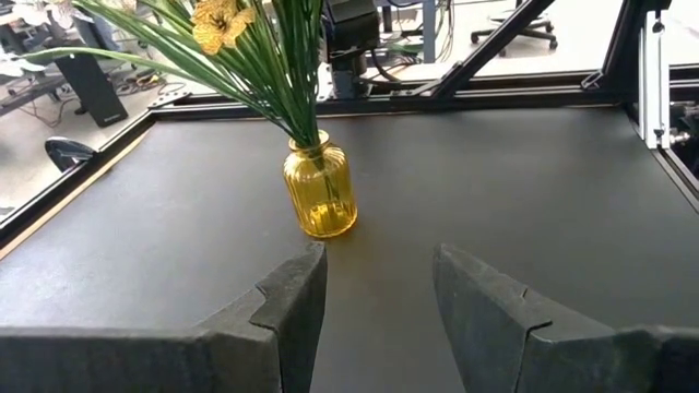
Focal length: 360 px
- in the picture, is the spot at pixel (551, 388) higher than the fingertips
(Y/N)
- N
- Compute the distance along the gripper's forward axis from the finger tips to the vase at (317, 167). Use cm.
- 19.9 centimetres
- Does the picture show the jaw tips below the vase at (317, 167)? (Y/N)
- Y
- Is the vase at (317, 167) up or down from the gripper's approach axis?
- down
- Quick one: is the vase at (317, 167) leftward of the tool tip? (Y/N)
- Y
